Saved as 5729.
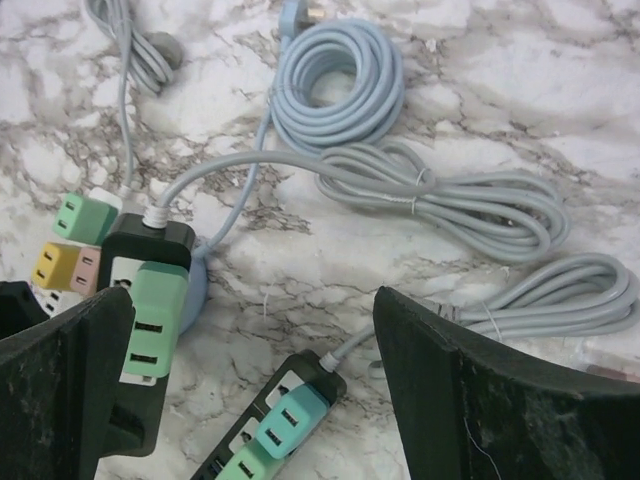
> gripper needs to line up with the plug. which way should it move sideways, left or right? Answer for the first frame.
Left.
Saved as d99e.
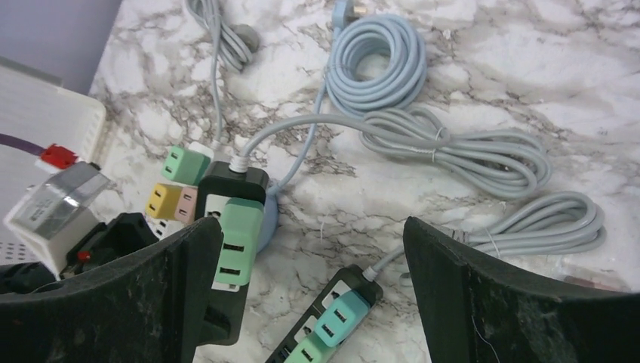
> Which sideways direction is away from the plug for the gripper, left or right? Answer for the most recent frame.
Right.
